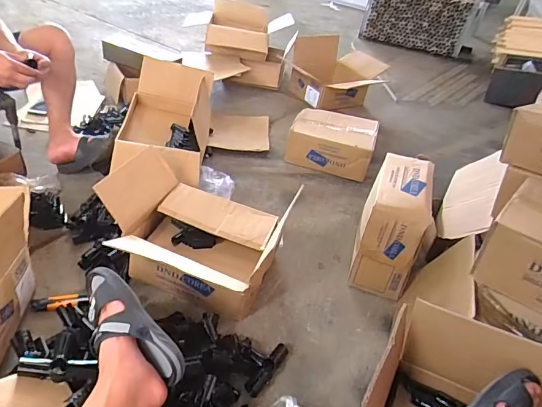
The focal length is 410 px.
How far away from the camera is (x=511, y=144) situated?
42.44 inches

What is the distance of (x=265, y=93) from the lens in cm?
225.4

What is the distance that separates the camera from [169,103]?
1.544 m

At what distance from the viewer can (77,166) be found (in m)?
1.407

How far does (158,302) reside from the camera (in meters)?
1.003

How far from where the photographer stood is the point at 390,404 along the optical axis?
0.818m

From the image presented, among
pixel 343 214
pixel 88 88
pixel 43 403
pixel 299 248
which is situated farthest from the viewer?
pixel 88 88

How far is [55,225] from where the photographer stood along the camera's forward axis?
117.4 cm

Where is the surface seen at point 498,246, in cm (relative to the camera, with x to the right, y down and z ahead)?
(44.7, 8.5, 83.6)

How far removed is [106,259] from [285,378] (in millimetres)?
534

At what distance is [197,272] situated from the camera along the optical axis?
90.7 cm

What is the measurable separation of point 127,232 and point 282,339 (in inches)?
17.99

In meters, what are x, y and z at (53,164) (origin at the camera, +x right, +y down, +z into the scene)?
(-0.752, -0.135, 1.379)

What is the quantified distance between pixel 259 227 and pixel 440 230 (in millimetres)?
632

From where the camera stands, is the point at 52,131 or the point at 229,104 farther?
the point at 229,104

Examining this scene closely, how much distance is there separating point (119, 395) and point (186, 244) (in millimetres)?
492

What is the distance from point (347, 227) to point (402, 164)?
0.302 metres

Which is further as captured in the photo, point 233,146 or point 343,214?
point 233,146

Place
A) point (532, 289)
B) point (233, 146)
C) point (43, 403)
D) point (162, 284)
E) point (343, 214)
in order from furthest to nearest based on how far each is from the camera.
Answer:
point (233, 146)
point (343, 214)
point (162, 284)
point (532, 289)
point (43, 403)

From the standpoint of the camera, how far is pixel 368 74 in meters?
2.475

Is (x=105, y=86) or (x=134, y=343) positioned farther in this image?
(x=105, y=86)

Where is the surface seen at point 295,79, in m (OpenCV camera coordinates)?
(0.135, -0.696, 2.309)

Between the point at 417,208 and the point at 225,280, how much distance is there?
0.509 m
